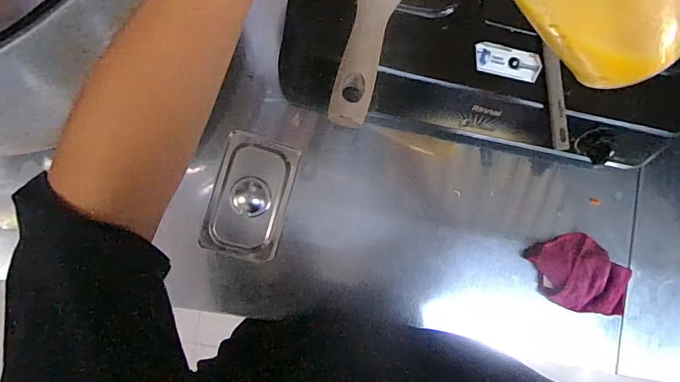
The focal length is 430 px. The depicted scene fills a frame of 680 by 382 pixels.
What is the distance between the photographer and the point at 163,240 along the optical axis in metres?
0.557

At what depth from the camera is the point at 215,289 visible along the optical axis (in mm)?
587

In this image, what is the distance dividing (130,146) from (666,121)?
0.726 meters

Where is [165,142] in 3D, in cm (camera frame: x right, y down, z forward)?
(-10.2, -2.8, 25.1)

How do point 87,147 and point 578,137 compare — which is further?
point 578,137

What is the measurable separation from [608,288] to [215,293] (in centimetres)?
57.2

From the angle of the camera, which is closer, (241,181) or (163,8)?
(163,8)

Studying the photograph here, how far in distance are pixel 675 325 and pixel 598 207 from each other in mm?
216

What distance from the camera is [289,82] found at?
24.03 inches

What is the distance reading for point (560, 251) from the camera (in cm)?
64.9

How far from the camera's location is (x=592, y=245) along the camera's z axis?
0.650 m

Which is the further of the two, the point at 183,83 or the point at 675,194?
the point at 675,194

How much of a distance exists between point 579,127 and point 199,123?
0.563 metres

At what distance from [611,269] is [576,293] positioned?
0.063 metres

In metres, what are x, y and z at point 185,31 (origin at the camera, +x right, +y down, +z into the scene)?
(-0.081, -0.084, 0.228)

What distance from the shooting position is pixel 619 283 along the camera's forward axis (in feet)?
2.116

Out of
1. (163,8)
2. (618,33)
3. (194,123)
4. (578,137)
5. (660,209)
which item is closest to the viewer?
(163,8)

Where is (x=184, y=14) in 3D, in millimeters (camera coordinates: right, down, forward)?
(-81, -92, 226)

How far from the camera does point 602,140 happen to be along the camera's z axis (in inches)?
23.92

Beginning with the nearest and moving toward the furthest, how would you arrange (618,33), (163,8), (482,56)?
(163,8)
(618,33)
(482,56)

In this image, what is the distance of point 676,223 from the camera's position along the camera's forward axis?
0.691 metres

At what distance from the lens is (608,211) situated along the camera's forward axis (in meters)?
0.695

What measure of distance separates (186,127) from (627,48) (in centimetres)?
40.2
